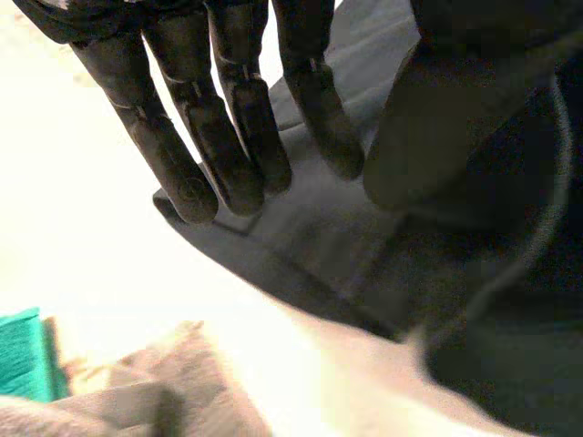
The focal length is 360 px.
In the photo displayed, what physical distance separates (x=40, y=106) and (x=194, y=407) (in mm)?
461

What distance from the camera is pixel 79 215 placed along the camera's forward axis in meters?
0.424

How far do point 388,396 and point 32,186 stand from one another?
517mm

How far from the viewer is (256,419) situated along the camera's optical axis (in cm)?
21.6

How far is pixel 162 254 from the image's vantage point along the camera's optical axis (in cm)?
33.7

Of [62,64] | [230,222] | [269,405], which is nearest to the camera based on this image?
[269,405]

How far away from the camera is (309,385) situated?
222mm

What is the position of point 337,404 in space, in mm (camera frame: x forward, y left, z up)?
(210, -27, -108)

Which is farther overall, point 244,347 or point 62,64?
point 62,64

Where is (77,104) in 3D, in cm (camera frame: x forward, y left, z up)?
(50.4, 30.5, 16.7)

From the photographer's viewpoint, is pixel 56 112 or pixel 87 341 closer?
pixel 87 341

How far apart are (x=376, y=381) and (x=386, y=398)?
0.010m

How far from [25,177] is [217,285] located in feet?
1.199

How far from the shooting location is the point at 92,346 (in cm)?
29.1

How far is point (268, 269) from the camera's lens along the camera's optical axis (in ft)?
0.919

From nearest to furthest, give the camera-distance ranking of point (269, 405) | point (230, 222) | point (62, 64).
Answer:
point (269, 405) → point (230, 222) → point (62, 64)

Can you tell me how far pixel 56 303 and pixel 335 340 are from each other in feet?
0.903

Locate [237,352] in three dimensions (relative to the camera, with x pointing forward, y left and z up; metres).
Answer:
(0.249, 0.038, -0.092)

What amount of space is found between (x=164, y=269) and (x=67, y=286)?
0.111m

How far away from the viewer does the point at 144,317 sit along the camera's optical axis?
294mm

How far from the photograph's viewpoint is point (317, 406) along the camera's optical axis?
0.213 m

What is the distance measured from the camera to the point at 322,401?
21.3 centimetres

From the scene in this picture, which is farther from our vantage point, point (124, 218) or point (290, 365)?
point (124, 218)
